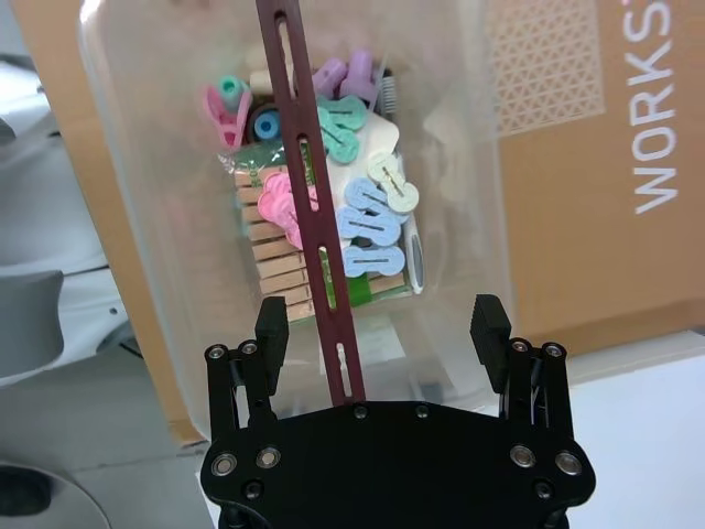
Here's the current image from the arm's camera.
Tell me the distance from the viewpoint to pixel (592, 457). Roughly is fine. ~405mm
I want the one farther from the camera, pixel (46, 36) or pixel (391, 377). pixel (46, 36)
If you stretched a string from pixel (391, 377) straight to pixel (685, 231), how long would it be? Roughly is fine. ~323mm
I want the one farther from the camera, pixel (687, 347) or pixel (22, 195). pixel (22, 195)
